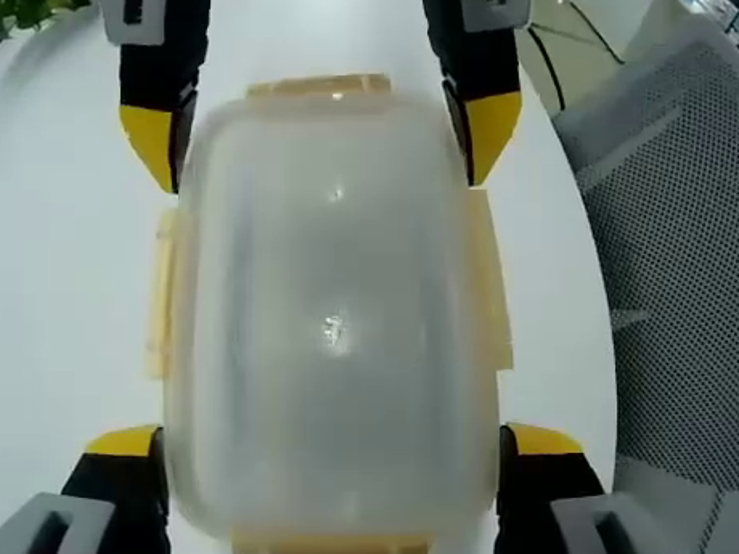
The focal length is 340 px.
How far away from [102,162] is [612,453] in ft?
1.379

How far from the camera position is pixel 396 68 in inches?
8.91

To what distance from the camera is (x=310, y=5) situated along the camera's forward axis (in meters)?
0.253

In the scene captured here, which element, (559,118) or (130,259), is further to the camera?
(559,118)

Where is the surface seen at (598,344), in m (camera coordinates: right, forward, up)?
(0.142, 0.172, -0.042)

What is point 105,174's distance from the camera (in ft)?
0.635

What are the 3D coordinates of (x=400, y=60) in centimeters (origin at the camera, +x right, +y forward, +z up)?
(2.7, 23.0, 17.1)

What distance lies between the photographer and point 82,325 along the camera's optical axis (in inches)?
6.39

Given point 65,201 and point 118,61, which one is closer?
point 65,201

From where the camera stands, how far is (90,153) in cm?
19.9

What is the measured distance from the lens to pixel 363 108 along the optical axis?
14.7 cm

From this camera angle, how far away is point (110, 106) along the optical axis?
0.214m

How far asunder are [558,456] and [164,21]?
0.568 ft

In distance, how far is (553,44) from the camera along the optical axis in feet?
5.063

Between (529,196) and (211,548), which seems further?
(529,196)

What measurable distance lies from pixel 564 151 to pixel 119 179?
1.124ft

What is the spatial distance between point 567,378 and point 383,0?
1.185 feet
